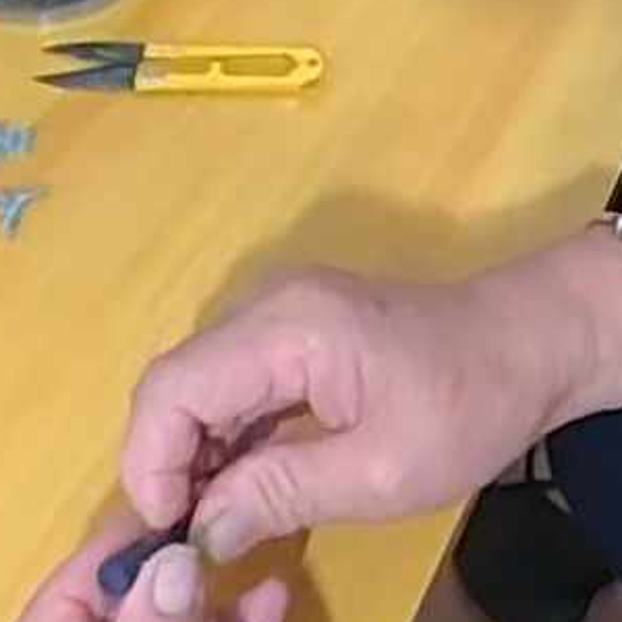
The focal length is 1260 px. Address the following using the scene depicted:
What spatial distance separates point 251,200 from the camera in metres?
0.43

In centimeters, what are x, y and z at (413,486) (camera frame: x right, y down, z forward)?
(2.4, 4.0, 30.0)

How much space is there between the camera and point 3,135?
44.4 cm

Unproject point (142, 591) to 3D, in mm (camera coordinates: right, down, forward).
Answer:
(-36, 60, 289)

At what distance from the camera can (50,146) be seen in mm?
444

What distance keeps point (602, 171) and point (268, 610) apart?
0.20 meters

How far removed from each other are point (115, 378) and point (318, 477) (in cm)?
11.8

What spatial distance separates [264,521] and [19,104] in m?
0.21

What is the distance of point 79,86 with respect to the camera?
0.47 metres

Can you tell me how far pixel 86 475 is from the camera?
1.254ft

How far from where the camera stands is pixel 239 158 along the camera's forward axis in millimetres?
442

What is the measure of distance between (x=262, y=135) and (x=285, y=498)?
0.17 metres

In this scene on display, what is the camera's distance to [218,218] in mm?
431

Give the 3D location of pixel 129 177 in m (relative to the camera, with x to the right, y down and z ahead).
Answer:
(-0.062, -0.046, 0.439)

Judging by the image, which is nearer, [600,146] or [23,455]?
[23,455]

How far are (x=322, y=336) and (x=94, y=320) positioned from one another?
0.14m

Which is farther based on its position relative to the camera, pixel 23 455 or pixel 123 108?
pixel 123 108

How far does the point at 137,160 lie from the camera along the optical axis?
0.44 m

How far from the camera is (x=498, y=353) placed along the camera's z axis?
307 mm

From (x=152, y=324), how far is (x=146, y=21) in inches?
5.04
